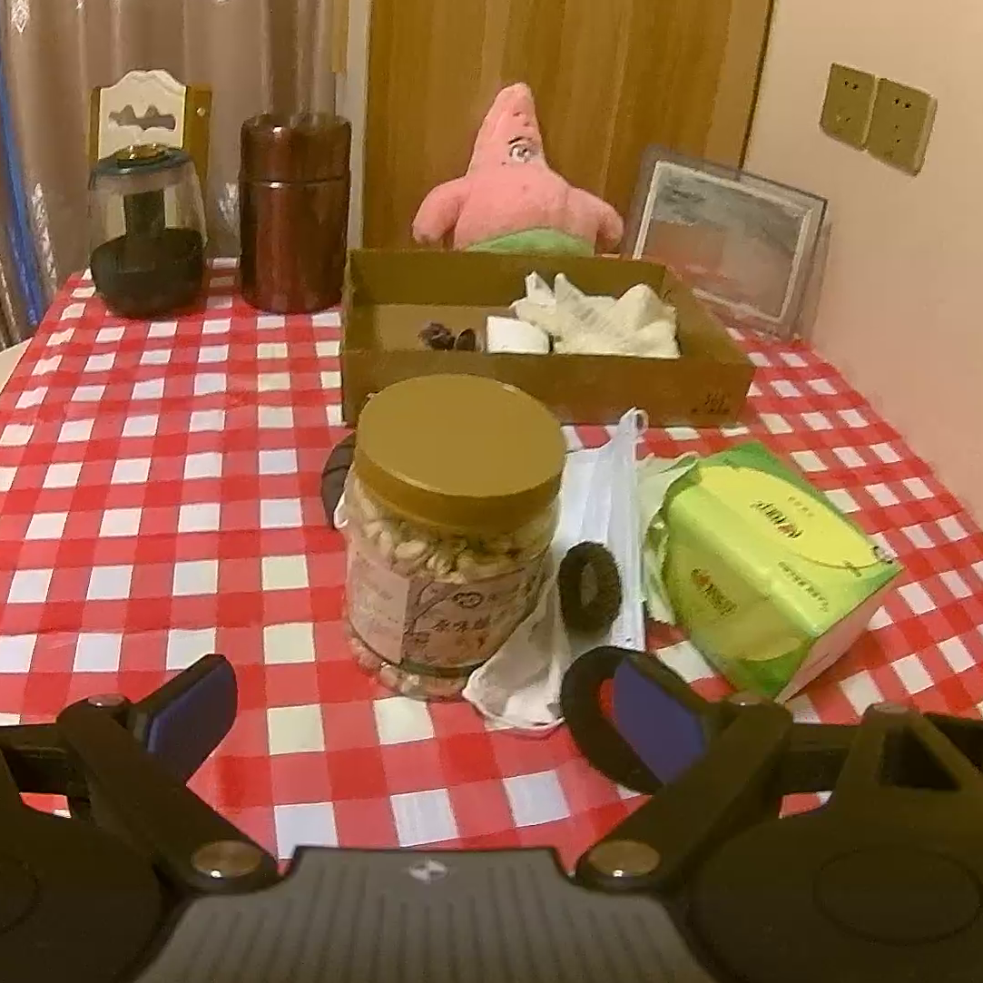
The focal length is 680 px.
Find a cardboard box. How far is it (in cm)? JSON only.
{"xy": [396, 291], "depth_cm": 65.5}
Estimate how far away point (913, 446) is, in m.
0.548
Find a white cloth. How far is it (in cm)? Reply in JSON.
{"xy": [516, 689], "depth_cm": 33.9}
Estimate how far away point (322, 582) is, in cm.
39.4
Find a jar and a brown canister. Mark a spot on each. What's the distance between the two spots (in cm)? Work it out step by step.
Jar: pixel (451, 496), depth ≈ 26.1 cm
Brown canister: pixel (295, 161), depth ≈ 55.9 cm
Offset in the image plane ≈ 33.7 cm
Depth offset = 55.9 - 26.1 = 29.8 cm
Straight-line distance = √(offset in the image plane² + depth offset²) = √(33.7² + 29.8²) = 45.0 cm
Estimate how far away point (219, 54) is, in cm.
122.2
